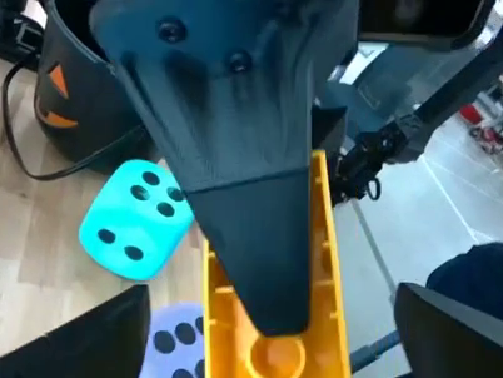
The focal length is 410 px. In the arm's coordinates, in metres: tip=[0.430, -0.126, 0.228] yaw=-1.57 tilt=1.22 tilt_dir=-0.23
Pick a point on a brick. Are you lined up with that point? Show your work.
Brick: at (275, 338)
Spot straight below the gripper: (276, 299)
Error right in the image ≈ -0.004 m
Error up in the image ≈ -0.016 m
Image right, in the arm's axes = (cos(yaw), sin(yaw)) = (cos(-1.57), sin(-1.57)) = (0.001, -1.000)
Image up, in the arm's axes = (-sin(yaw), cos(yaw)) = (1.000, 0.001)
Move = error right · image right + error up · image up = -0.004 · (0.001, -1.000) + (-0.016) · (1.000, 0.001) = (-0.016, 0.004) m
Goal = tip + move = (0.430, -0.126) + (-0.016, 0.004) = (0.414, -0.122) m
Distance to move = √((-0.016)² + 0.004²) = 0.016 m
Lined up (within 0.02 m)? 0.016 < 0.02, so yes
